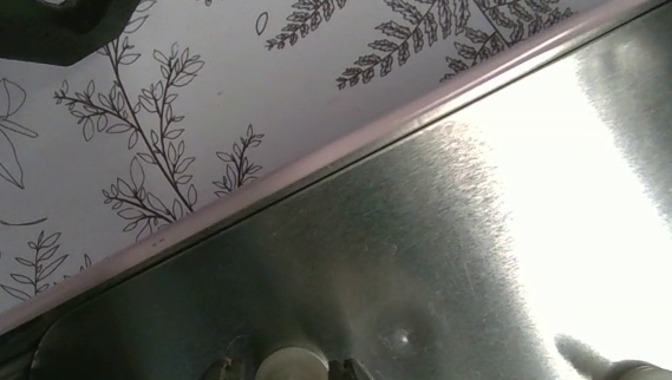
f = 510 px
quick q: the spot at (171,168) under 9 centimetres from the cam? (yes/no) no
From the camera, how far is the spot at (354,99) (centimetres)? 11.5 centimetres
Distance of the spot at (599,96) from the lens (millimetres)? 112 millimetres
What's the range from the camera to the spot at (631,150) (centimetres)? 11.2 centimetres
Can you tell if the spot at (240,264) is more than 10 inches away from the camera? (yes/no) no
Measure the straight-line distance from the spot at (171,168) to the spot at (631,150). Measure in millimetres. 98 millimetres
